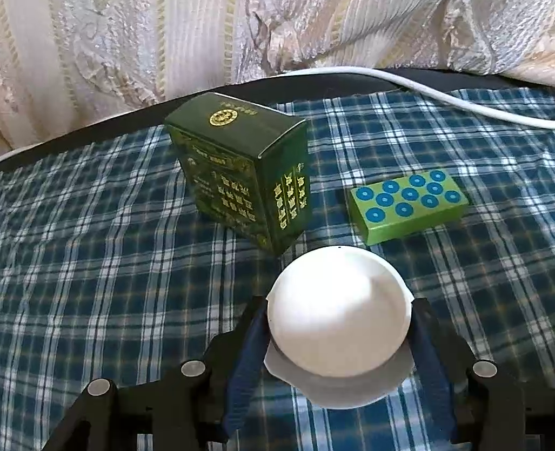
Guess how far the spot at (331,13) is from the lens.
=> 220 millimeters or so.
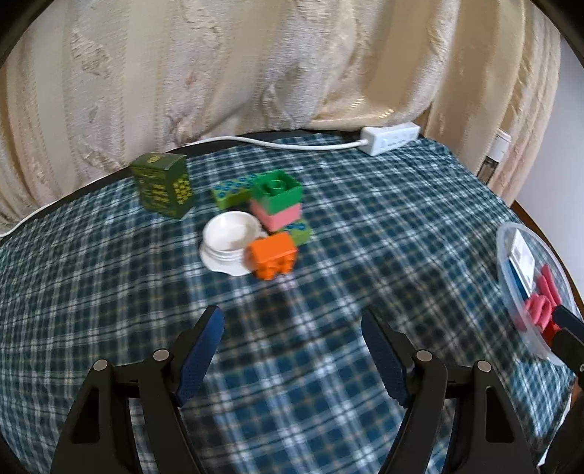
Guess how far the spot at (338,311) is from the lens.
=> 171 millimeters or so.
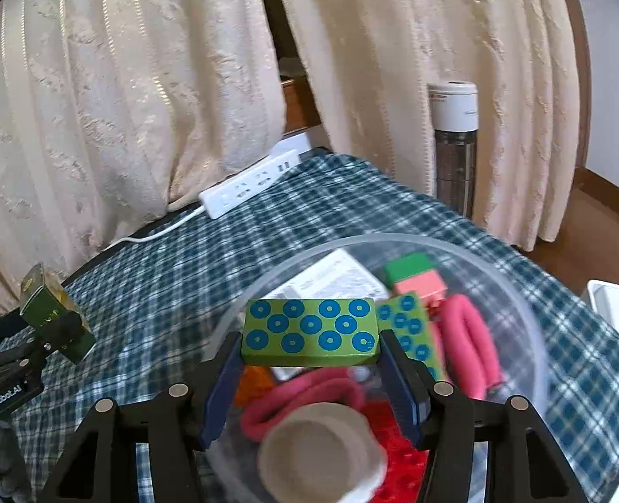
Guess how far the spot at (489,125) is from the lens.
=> 574 millimeters or so.
